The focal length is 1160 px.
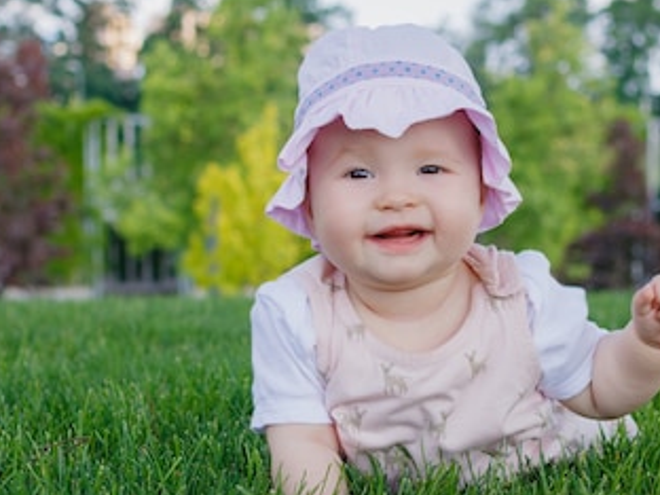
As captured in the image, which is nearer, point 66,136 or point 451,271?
point 451,271

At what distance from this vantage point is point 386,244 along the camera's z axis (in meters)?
2.25

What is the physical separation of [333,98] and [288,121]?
17.4m

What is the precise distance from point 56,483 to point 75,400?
3.15ft

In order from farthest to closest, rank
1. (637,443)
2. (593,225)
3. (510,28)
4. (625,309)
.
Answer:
(510,28)
(593,225)
(625,309)
(637,443)

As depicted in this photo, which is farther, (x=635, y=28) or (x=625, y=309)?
(x=635, y=28)

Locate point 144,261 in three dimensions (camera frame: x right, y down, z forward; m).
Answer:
(-3.75, 0.28, 23.90)

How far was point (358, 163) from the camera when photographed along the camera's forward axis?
2.24 meters

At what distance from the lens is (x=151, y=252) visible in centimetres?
2421

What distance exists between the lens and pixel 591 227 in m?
19.4

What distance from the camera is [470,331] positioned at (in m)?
2.36

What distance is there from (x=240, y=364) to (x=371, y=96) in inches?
80.4

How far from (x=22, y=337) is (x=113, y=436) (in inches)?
100

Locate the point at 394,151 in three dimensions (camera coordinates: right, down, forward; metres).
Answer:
(0.12, -0.18, 2.21)

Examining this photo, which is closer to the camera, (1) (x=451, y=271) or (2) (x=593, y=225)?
(1) (x=451, y=271)

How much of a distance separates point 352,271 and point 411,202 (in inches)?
7.6

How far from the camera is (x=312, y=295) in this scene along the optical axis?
242 centimetres

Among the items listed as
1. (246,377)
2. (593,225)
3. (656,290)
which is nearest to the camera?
(656,290)

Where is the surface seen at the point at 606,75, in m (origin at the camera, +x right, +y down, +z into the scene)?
(5.08, -3.17, 21.10)

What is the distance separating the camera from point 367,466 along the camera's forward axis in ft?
7.96

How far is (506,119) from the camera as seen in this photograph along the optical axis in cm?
1957

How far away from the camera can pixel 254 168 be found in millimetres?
15605

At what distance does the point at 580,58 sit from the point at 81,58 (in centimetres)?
2841
